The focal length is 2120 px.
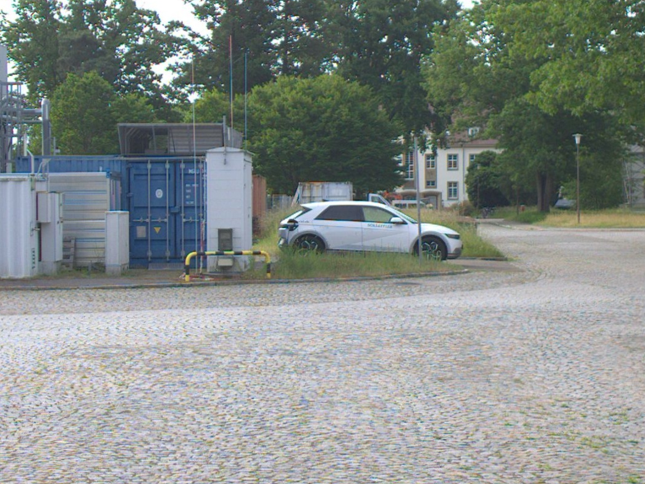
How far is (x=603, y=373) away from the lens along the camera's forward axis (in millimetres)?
21244

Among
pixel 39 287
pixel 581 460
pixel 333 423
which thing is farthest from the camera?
pixel 39 287

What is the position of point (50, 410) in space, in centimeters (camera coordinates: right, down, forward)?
(-206, 127, 1598)

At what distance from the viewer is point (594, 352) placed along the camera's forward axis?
2394 centimetres

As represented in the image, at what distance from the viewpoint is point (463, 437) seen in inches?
564

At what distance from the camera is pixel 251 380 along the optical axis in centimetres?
1933

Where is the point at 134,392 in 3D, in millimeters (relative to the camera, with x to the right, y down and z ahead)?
(-1580, 1252, 17739)

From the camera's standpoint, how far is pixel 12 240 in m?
42.4

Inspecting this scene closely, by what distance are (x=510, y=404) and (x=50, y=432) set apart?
168 inches

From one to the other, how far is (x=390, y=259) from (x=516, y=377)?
27.5m

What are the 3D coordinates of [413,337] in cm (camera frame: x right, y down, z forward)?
(109, 114, 2556)

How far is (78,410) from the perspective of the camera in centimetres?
1609

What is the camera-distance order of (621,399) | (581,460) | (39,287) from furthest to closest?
1. (39,287)
2. (621,399)
3. (581,460)

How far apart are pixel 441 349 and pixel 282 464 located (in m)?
10.9

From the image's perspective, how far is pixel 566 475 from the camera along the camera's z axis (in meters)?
12.5

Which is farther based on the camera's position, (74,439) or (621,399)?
(621,399)

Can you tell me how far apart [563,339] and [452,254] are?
902 inches

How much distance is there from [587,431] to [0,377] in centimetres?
607

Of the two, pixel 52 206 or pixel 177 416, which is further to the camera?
pixel 52 206

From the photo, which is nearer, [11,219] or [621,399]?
[621,399]

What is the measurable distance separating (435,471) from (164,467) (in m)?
1.64

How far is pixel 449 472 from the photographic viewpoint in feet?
41.1

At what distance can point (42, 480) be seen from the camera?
1206cm
